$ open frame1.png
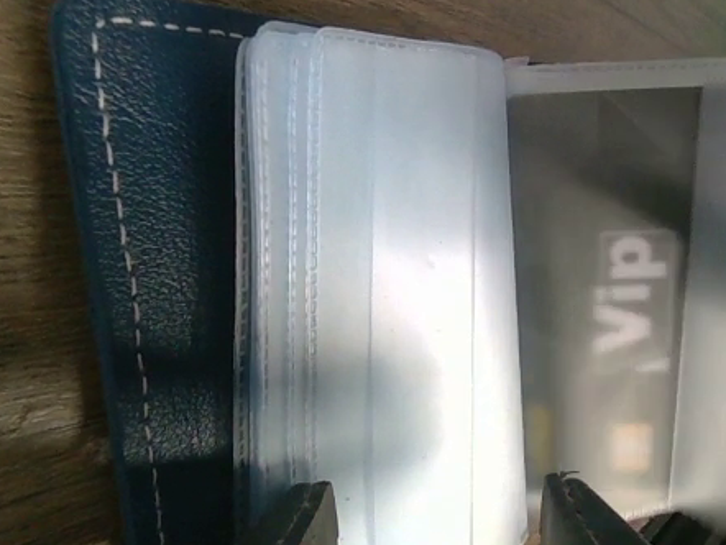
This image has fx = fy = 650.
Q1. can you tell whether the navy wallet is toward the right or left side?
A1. left

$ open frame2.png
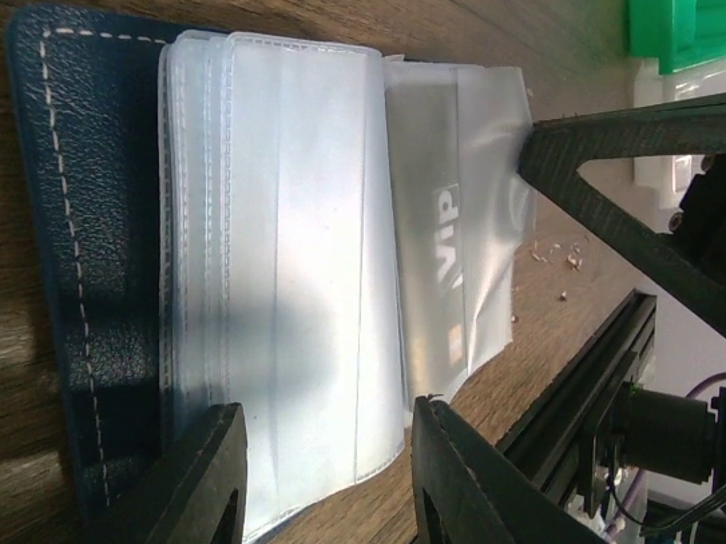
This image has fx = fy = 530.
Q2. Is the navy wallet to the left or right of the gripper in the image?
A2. left

